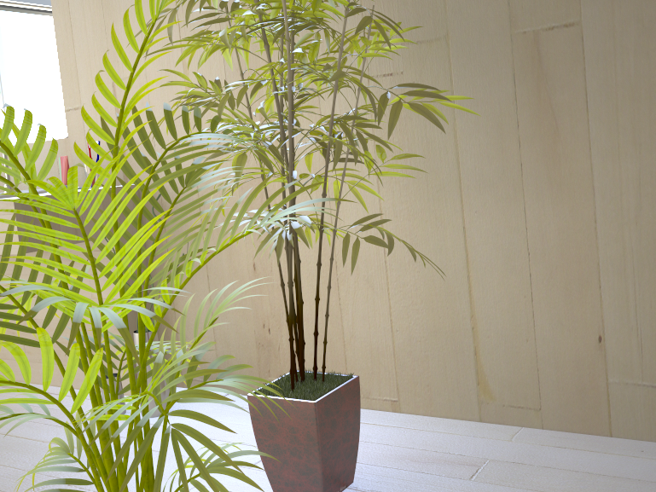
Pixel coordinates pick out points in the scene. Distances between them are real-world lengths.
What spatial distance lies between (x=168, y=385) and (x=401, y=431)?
4.00ft

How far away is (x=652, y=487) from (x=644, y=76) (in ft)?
3.18

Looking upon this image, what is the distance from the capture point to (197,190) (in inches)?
56.5

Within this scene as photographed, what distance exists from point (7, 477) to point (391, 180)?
1392 millimetres

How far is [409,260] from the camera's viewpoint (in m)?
2.27

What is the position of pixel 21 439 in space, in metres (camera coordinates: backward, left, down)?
(-2.48, 0.99, 0.62)

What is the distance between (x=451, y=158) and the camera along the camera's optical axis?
7.02 ft

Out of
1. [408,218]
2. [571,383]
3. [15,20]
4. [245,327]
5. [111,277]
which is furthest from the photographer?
[15,20]

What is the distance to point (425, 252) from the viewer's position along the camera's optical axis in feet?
7.33

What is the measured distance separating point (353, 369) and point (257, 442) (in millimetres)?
646

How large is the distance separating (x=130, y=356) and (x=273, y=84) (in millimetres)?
749

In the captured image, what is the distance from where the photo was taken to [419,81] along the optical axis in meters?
2.16

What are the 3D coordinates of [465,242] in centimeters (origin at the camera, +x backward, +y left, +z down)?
(-216, -39, -1)

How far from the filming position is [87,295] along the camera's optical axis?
287 centimetres

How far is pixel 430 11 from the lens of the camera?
2.10 meters

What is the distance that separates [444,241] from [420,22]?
0.63 meters

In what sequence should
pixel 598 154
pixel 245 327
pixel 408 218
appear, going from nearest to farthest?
pixel 598 154, pixel 408 218, pixel 245 327

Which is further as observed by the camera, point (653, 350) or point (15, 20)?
point (15, 20)

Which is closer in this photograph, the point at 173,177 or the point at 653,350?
the point at 173,177

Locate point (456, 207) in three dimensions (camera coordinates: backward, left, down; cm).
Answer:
(-216, -37, -11)

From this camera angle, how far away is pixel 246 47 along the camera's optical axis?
73.3 inches

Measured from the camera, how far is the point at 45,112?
3.05m
